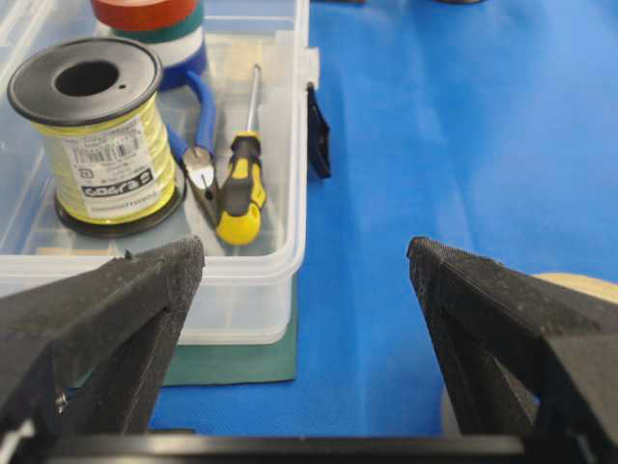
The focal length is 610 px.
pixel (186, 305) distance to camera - 155 millimetres
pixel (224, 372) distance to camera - 326 millimetres
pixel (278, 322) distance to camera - 317 millimetres
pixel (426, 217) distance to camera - 402 millimetres
